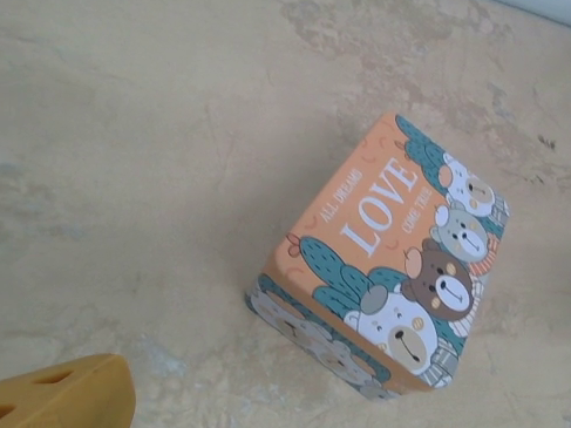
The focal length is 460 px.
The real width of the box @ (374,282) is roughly 5.0 inches.
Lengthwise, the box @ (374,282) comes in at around 7.2 inches.
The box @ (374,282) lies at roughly 10.9 inches from the camera.
